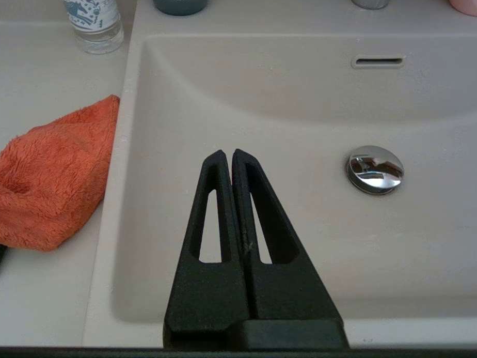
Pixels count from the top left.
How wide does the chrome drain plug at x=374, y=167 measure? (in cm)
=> 6.7 cm
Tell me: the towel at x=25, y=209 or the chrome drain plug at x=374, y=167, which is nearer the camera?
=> the towel
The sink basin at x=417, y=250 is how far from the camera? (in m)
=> 0.355 m
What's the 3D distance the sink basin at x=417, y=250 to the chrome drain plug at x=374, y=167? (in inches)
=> 4.3 in
